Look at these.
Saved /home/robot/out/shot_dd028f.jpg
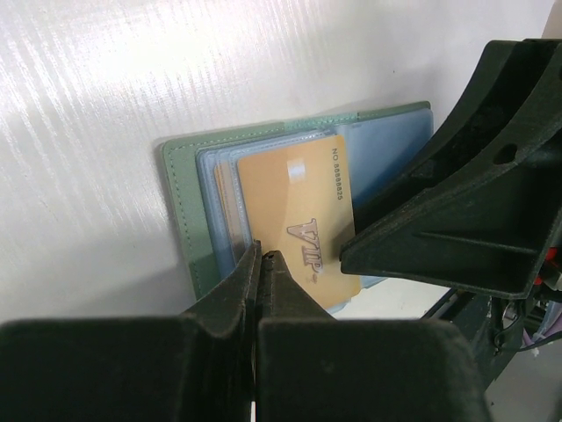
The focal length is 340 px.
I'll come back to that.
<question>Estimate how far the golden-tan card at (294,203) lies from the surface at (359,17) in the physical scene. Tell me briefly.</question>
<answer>I get 110 millimeters.</answer>
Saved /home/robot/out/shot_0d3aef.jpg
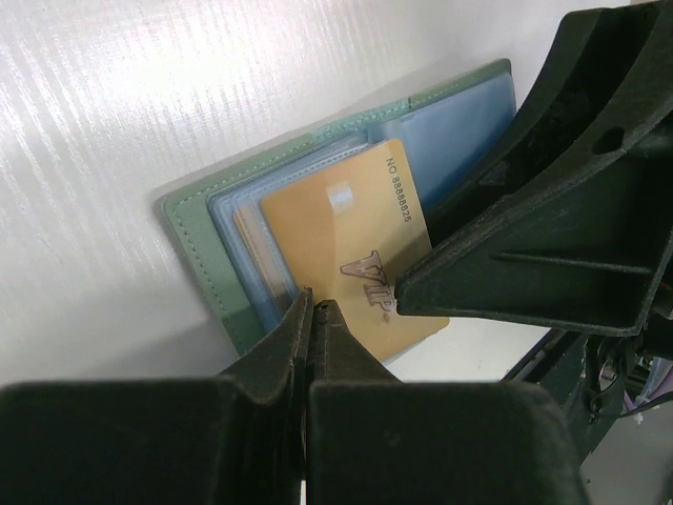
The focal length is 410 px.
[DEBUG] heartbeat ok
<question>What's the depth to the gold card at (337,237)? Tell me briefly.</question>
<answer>About 149 millimeters.</answer>
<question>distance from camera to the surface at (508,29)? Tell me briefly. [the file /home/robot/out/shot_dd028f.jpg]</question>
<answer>It's roughly 277 millimeters from the lens.</answer>
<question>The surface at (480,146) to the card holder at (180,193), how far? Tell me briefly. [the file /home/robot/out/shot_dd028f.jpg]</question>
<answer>Approximately 141 millimeters.</answer>
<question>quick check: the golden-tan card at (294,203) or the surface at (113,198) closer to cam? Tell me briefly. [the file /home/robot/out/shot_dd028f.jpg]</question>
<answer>The surface at (113,198) is closest.</answer>
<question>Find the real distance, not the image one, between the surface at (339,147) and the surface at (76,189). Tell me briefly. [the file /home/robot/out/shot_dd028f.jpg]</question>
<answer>It comes to 109 millimeters.</answer>
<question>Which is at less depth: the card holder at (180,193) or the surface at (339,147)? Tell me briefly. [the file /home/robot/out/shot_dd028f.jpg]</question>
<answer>It looks like the card holder at (180,193) is nearer.</answer>
